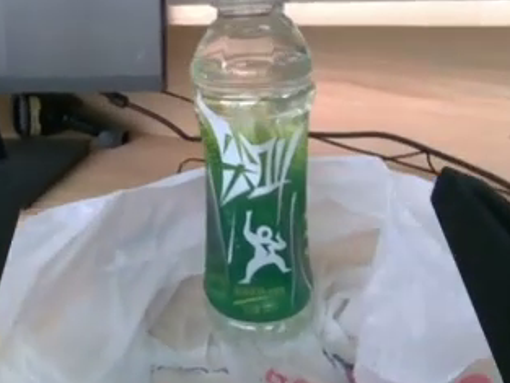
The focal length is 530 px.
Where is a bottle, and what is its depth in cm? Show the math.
Location: (250, 64)
Edges: (203, 134), (307, 127)
Size in the image = sqrt((307 - 203)^2 + (134 - 127)^2) = 104 px
True size ≈ 5.3 cm
Distance = focal length * true size / size in the image = 530 * 5.3 / 104 = 27.0 cm
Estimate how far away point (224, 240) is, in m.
0.298
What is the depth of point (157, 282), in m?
0.343
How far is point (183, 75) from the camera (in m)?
0.629
